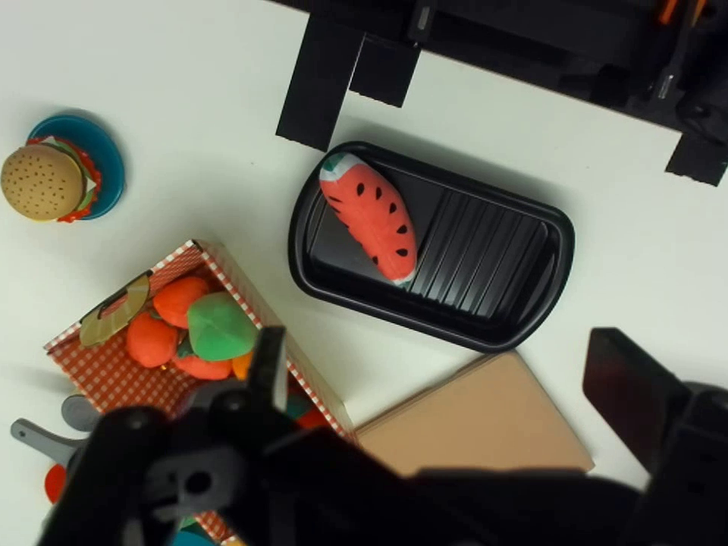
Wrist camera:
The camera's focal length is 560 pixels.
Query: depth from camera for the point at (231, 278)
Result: Roughly 46.0 cm
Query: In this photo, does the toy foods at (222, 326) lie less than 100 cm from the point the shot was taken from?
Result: Yes
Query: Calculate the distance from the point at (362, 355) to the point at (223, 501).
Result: Roughly 46.9 cm
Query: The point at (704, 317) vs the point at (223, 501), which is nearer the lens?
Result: The point at (223, 501)
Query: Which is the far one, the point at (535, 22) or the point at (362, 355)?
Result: The point at (362, 355)
